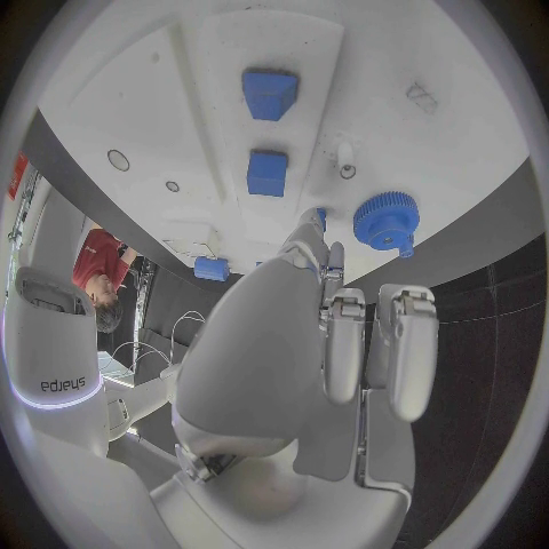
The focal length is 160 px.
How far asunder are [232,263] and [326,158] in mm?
237

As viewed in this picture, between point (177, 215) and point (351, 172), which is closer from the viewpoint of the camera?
point (351, 172)

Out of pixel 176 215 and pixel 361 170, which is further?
pixel 176 215

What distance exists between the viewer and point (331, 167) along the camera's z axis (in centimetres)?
9.2

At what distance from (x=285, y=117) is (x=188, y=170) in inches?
2.94

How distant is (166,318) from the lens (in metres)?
1.01

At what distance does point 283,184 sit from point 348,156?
0.04 m

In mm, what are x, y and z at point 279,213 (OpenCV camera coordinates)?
(2, -43, 131)

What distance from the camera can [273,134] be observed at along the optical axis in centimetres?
6.9

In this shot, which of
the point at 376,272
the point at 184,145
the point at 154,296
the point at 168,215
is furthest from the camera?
the point at 154,296

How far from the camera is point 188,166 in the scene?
88 millimetres

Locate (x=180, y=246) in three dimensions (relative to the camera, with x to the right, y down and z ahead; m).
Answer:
(-0.133, -0.031, 0.185)

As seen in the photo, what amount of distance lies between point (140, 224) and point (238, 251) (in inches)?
6.35

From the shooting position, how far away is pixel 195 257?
0.29 metres

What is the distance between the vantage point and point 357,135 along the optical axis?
0.07 metres

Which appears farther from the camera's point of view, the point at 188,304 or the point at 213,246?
the point at 188,304

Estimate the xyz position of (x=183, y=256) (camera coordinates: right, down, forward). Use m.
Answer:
(-0.198, -0.030, 0.291)

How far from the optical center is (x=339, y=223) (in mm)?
146

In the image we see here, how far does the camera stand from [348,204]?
0.392ft

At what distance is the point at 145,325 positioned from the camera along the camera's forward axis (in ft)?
3.25

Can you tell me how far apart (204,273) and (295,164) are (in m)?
0.23

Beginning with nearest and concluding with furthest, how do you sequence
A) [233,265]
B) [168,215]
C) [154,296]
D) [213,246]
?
1. [168,215]
2. [213,246]
3. [233,265]
4. [154,296]

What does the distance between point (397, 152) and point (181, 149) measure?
13.7cm
